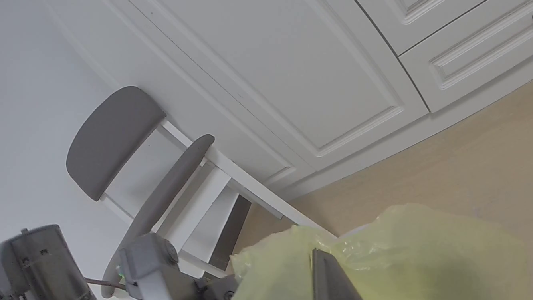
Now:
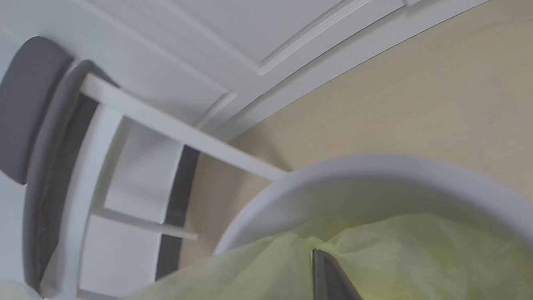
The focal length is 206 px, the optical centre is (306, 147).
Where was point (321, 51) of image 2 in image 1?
[366, 144]
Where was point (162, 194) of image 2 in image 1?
[213, 239]
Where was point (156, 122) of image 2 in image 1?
[253, 186]
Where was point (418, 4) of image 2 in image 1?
[439, 111]
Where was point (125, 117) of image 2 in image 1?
[232, 179]
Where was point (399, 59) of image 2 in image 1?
[425, 152]
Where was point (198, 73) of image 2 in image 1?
[270, 149]
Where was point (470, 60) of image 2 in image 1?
[477, 154]
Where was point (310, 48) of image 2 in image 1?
[358, 142]
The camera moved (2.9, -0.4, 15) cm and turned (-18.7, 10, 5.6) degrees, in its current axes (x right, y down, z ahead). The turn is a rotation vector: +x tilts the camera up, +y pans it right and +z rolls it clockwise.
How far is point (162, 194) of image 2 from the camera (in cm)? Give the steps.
Same point in image 1: (213, 239)
Lens distortion: too large to triangulate
Depth ≈ 75.5 cm
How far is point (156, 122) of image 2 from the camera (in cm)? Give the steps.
Same point in image 1: (253, 186)
Lens distortion: too large to triangulate
Depth ≈ 24.6 cm
